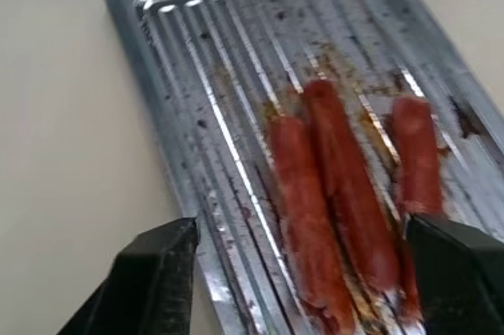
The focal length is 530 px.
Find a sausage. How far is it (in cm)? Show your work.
Location: (306, 227)
Opposite edges: (285, 241), (332, 229)
Apparent size = sqrt((332 - 285)**2 + (241 - 229)**2) = 49 px
Physical size ~ 1.7 cm
Depth = focal length * physical size / apparent size = 530 * 1.7 / 49 = 18.4 cm
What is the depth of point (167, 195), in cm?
22.2
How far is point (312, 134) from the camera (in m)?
0.212
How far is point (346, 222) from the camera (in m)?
0.197
